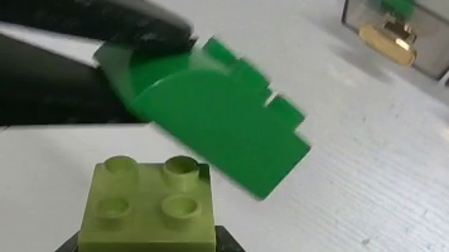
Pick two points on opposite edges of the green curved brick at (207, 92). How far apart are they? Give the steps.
Actual size ≈ 2.2 cm
Edge pixels: (177, 138), (234, 54)
Apparent size = √((234 - 177)² + (138 - 54)²) = 102 px
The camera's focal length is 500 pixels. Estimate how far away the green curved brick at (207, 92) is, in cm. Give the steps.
Depth = focal length × actual size / apparent size = 500 × 2.2 / 102 = 10.8 cm
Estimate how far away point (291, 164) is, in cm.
12.4
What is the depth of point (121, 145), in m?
0.373
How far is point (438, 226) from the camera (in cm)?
31.6
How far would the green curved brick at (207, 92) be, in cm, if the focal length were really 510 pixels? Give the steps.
Depth = focal length × actual size / apparent size = 510 × 2.2 / 102 = 11.0 cm
